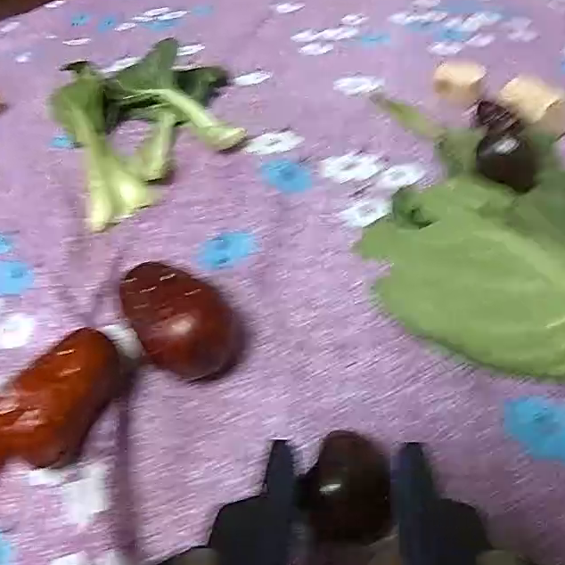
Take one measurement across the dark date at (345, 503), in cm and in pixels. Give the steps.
Physical size ≈ 2.9 cm
Edges: (345, 430), (345, 544)
Size in pixels = 544 - 430 = 114 px
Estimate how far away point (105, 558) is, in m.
0.13
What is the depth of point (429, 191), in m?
0.21
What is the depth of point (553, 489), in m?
0.14
